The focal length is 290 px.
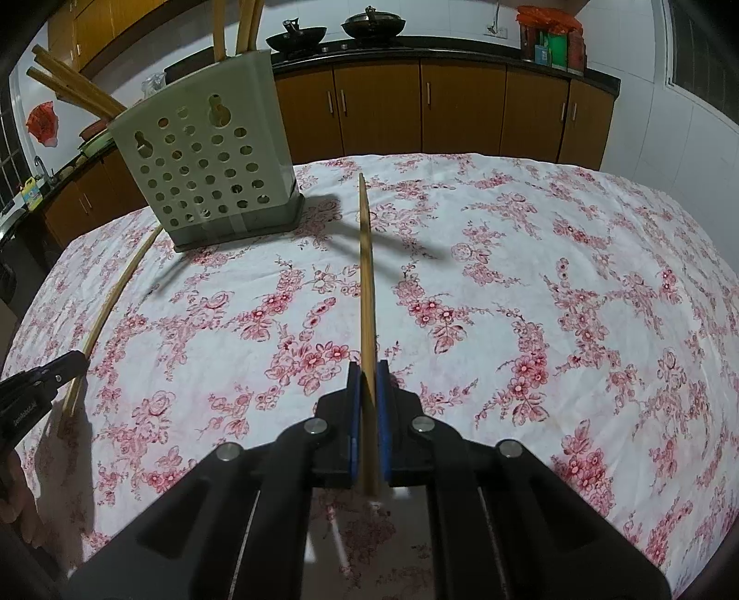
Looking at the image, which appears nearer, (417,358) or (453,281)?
(417,358)

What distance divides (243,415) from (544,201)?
0.998 ft

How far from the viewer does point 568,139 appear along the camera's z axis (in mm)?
1076

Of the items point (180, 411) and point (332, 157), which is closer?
point (180, 411)

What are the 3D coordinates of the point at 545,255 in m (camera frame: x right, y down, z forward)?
(0.132, -0.034, 0.179)

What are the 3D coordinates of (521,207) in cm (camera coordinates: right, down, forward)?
(14.1, -8.6, 22.3)

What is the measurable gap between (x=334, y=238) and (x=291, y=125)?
1242 mm

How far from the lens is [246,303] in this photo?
0.562 ft

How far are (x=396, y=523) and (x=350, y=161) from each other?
32.7 centimetres

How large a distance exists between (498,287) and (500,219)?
80mm

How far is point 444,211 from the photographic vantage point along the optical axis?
0.721 feet

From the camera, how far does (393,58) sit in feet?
2.90

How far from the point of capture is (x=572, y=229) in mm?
199

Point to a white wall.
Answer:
[669,115]

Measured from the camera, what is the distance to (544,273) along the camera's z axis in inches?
6.60

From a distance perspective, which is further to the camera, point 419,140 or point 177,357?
point 419,140

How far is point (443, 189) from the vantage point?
0.24 m

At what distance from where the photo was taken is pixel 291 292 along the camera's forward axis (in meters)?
0.17
